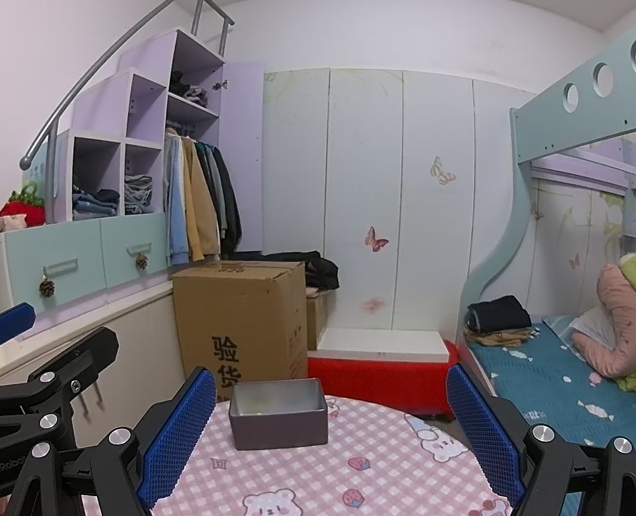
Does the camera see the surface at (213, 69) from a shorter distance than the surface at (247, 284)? no
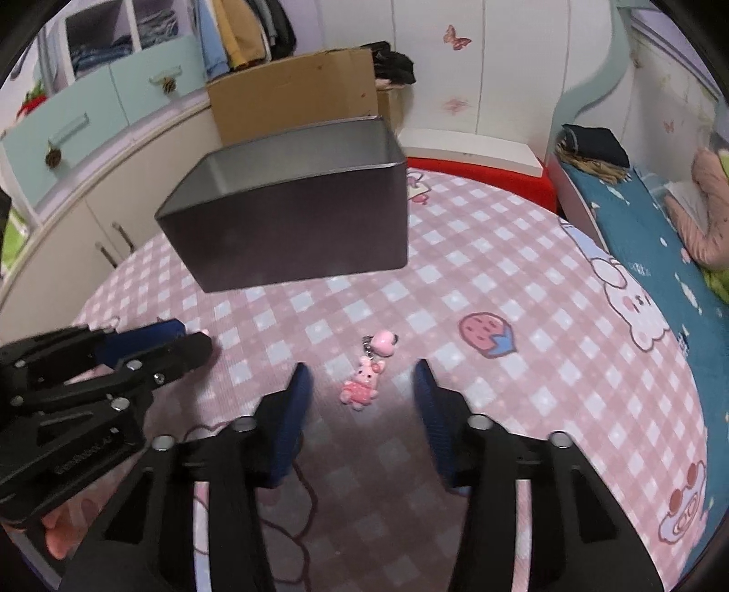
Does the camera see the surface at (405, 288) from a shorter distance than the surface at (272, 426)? no
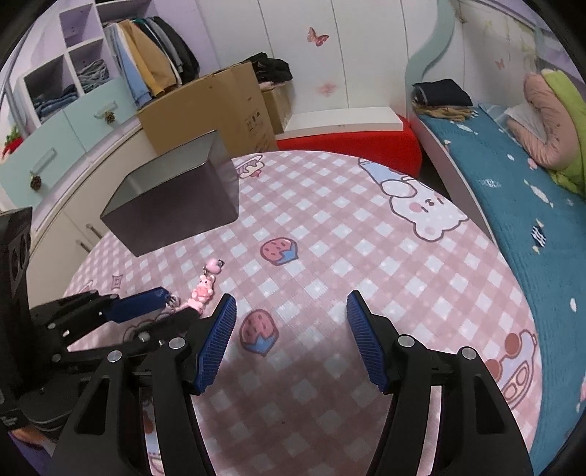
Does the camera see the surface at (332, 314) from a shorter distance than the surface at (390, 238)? yes
